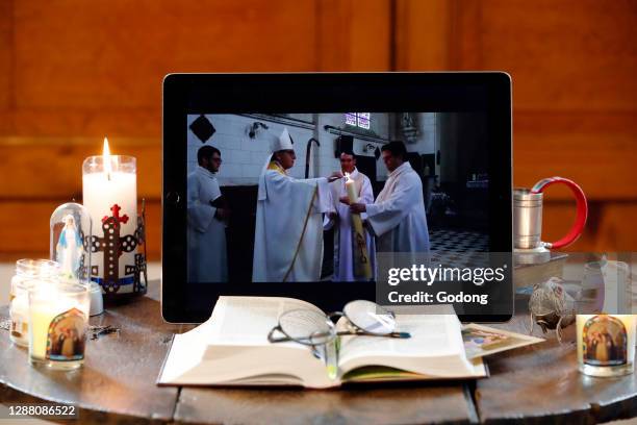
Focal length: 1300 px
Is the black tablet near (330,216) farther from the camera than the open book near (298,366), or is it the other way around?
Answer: the black tablet
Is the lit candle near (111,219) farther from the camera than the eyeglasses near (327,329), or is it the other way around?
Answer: the lit candle
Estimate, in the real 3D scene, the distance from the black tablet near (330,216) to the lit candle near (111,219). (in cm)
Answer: 22.0 centimeters
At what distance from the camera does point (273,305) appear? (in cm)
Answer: 109.4 centimeters
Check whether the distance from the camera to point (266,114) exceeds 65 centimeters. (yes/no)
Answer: yes
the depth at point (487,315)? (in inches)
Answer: 45.9 inches
